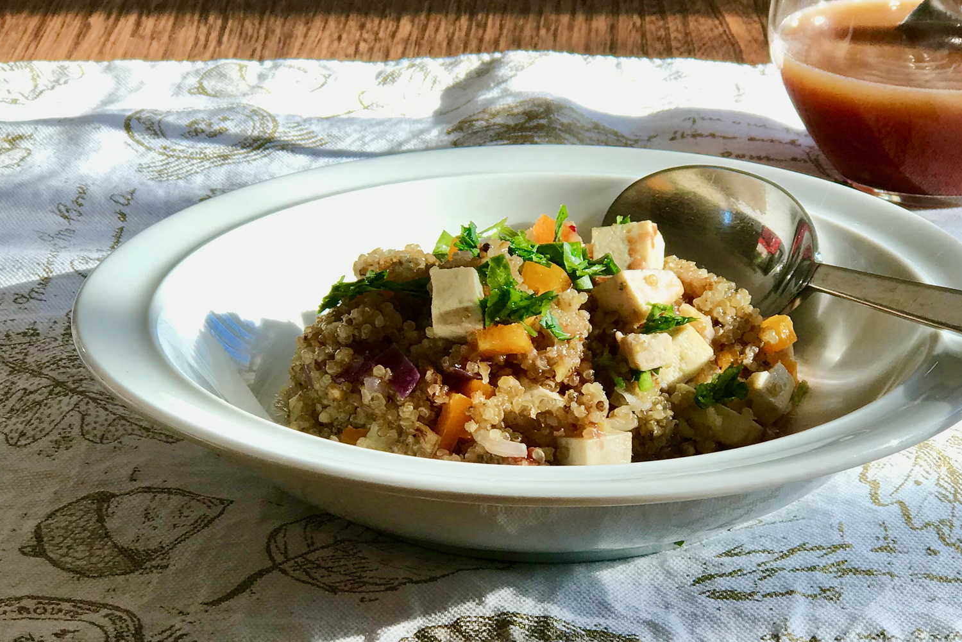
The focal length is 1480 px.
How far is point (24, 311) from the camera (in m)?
0.464
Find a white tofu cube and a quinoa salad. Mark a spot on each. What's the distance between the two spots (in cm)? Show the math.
White tofu cube: pixel (637, 291), depth ≈ 38.6 cm
Quinoa salad: pixel (540, 353), depth ≈ 37.4 cm
Difference in the image plane ≈ 3.0 cm
Depth difference = 38.6 - 37.4 = 1.2 cm
Straight-line distance = sqrt(difference in the image plane^2 + depth difference^2) = sqrt(3.0^2 + 1.2^2) = 3.2 cm
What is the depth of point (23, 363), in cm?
43.4
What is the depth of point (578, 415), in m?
0.362
